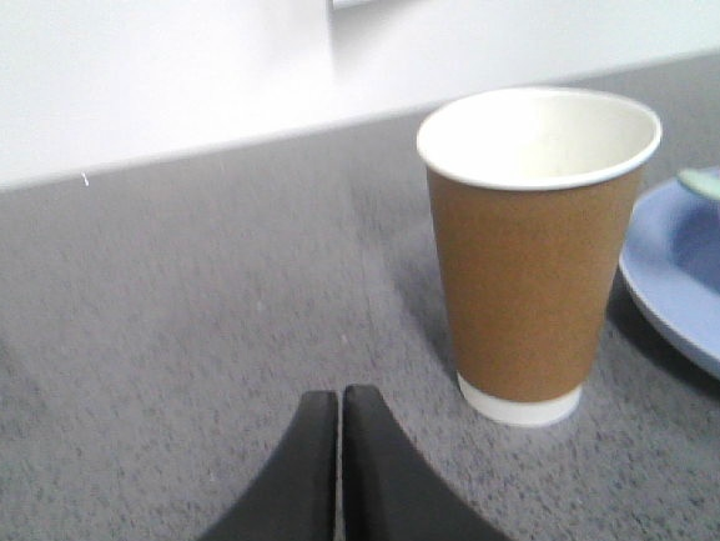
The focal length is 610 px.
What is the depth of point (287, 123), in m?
0.64
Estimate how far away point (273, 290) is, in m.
0.41
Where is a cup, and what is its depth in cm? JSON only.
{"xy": [533, 256], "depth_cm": 22.2}
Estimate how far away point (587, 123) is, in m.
0.26
